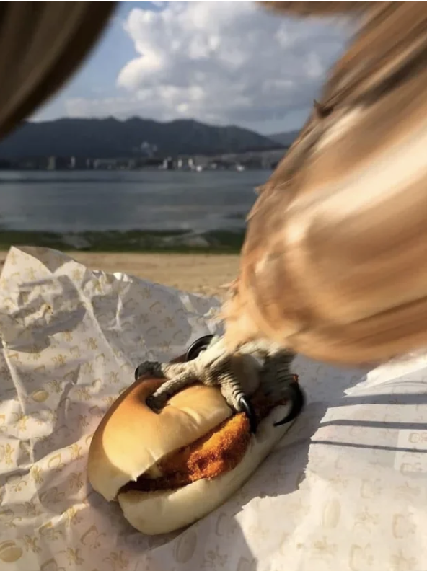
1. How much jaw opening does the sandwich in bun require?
8.1 centimetres
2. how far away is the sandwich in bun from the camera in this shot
50.8 centimetres
